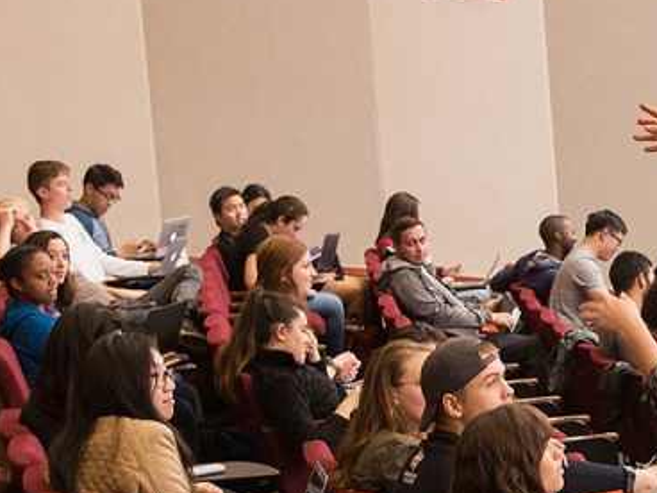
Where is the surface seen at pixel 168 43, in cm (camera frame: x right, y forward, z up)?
(-97, 806, 123)

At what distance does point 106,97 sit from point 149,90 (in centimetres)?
31

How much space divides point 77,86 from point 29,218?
8.49 feet

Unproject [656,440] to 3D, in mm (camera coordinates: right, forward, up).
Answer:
(931, 3810, -551)

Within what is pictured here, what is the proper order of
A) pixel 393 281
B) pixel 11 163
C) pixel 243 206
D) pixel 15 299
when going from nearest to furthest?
pixel 15 299, pixel 393 281, pixel 243 206, pixel 11 163

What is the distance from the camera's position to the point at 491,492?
208cm

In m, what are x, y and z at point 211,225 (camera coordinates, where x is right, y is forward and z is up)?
(-0.71, 8.06, 0.12)

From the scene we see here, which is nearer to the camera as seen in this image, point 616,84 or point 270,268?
point 270,268

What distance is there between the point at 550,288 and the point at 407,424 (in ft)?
10.3

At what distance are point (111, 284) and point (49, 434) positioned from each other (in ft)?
8.08

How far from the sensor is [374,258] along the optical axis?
6.29 metres

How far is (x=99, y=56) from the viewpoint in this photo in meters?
7.86

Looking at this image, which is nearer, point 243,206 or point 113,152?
point 243,206

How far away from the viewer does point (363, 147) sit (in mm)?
8047

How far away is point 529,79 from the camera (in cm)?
848

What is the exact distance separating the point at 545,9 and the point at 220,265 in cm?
397

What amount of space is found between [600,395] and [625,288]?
0.72 m

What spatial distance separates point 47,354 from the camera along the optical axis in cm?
305

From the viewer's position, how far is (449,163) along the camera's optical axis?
27.0 feet

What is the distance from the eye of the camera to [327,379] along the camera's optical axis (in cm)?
363

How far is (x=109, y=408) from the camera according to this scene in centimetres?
261

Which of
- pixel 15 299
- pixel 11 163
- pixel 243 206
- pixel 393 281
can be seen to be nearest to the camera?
pixel 15 299

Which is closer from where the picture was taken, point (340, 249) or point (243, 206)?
point (243, 206)
